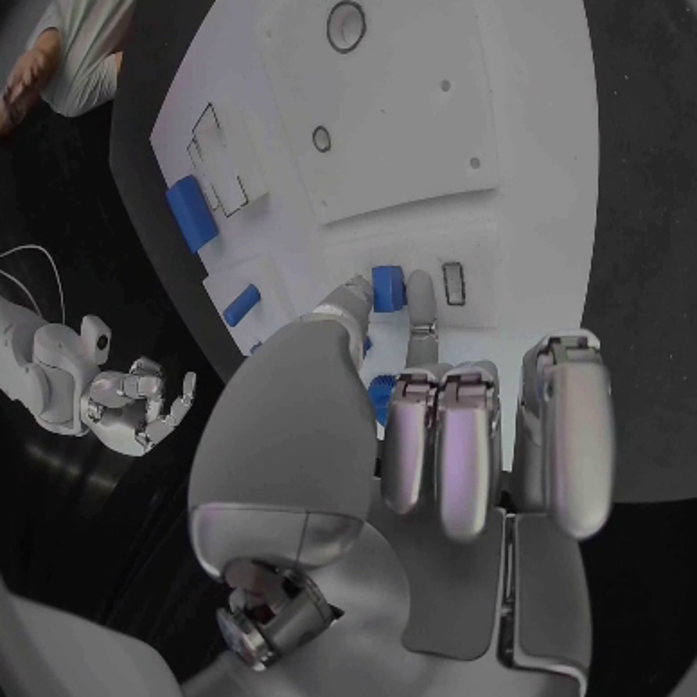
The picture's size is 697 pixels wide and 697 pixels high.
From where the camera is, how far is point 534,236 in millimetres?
92

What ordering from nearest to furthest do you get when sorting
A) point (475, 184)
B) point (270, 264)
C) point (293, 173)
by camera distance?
point (475, 184) < point (293, 173) < point (270, 264)

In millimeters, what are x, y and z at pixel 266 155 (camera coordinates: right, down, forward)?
(-61, -109, 149)

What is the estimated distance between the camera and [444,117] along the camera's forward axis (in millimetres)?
82

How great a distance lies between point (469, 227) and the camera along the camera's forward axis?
10.5 centimetres

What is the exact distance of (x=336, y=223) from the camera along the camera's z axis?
6.01 inches

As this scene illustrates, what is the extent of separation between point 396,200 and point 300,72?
0.079 m

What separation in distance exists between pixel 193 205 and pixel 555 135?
0.278m

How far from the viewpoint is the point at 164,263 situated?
0.394 m

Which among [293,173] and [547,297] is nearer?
[547,297]

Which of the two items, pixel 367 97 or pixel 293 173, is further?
pixel 293 173

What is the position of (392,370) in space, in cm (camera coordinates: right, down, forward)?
(3.7, 1.5, 20.4)

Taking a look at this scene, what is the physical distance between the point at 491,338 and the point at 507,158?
8.7 centimetres

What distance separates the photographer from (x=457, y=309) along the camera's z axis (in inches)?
5.21

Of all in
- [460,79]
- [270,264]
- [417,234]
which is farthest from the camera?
[270,264]

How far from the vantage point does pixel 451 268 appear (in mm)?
120

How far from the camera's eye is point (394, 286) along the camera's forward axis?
13.3 centimetres

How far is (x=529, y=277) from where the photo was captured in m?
0.105

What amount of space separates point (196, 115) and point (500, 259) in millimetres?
255

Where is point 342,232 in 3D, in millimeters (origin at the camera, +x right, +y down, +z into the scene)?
(-5, -61, 154)

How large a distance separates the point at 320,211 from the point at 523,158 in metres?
0.116

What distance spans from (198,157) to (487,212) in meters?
0.225

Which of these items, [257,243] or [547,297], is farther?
[257,243]
